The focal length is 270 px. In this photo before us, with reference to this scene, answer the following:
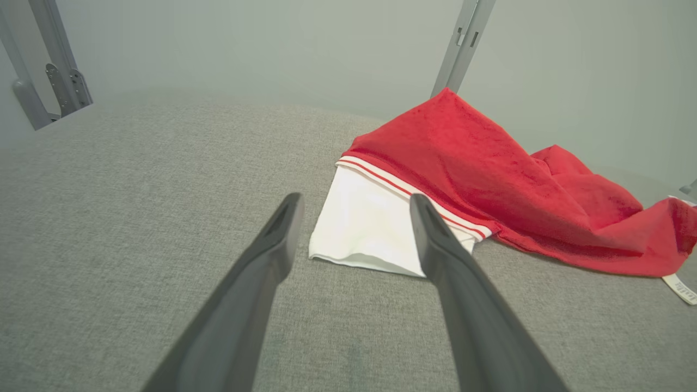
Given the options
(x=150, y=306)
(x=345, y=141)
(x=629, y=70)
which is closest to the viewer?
(x=150, y=306)

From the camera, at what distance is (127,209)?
0.194 meters

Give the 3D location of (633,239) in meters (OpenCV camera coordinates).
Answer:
(0.250, 0.046, 0.223)

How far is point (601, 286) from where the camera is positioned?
0.218 metres

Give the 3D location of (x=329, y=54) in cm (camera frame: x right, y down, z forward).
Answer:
(-4.5, -30.9, 61.4)

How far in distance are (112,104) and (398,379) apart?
1.335 ft

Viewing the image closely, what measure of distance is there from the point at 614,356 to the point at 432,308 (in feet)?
0.436

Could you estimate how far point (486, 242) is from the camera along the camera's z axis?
0.763 ft

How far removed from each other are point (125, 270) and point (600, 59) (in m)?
0.898

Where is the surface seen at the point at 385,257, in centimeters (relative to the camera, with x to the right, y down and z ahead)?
(2.7, 5.0, 19.1)

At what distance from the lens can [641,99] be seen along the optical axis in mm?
634

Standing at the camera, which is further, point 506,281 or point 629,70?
point 629,70

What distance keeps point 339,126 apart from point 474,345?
32.4 cm

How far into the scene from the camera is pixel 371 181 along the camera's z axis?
25.8cm

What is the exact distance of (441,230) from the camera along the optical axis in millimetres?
89

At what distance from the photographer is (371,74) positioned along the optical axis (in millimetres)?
640

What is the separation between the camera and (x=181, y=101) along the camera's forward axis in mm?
341

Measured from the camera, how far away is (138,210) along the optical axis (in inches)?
7.68

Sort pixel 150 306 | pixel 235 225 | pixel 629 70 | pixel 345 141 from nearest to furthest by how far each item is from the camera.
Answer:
pixel 150 306 < pixel 235 225 < pixel 345 141 < pixel 629 70

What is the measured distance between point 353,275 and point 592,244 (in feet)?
0.708

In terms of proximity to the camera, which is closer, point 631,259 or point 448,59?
point 631,259

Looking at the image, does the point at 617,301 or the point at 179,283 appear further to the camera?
the point at 617,301

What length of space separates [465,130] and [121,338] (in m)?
0.273
